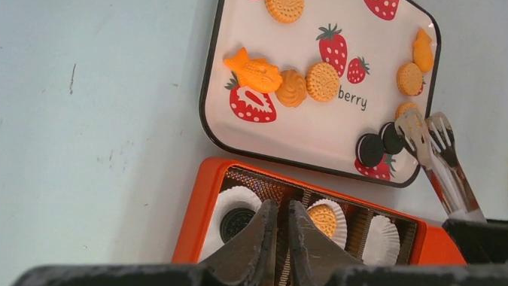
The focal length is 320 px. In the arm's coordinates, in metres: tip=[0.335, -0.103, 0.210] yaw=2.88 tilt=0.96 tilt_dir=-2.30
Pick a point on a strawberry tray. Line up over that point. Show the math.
Strawberry tray: at (353, 31)
Going straight down, the gripper lands at: (174, 176)
Gap right in the image ≈ 0.230 m
Gap up in the image ≈ 0.178 m
Image right, in the arm's axes = (cos(yaw), sin(yaw)) = (cos(2.88), sin(2.88)) = (-0.966, 0.259)
Image up, in the arm's axes = (-sin(yaw), cos(yaw)) = (-0.259, -0.966)
Move = gap right × image right + gap up × image up = 0.230 × (-0.966, 0.259) + 0.178 × (-0.259, -0.966) = (-0.268, -0.112) m
New position = tip + move = (0.335, -0.103) + (-0.268, -0.112) = (0.067, -0.215) m
Distance to move = √((-0.268)² + (-0.112)²) = 0.290 m
Already lined up (within 0.02 m)? 0.290 ≥ 0.02, so no
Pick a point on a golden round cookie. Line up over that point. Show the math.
Golden round cookie: at (322, 77)
Going straight down, the gripper lands at: (174, 176)
Gap right in the image ≈ 0.171 m
Gap up in the image ≈ 0.112 m
Image right, in the arm's axes = (cos(yaw), sin(yaw)) = (cos(2.88), sin(2.88)) = (-0.966, 0.259)
Image up, in the arm's axes = (-sin(yaw), cos(yaw)) = (-0.259, -0.966)
Move = gap right × image right + gap up × image up = 0.171 × (-0.966, 0.259) + 0.112 × (-0.259, -0.966) = (-0.194, -0.064) m
New position = tip + move = (0.335, -0.103) + (-0.194, -0.064) = (0.141, -0.167) m
Distance to move = √((-0.194)² + (-0.064)²) = 0.204 m
Already lined up (within 0.02 m)? 0.204 ≥ 0.02, so no
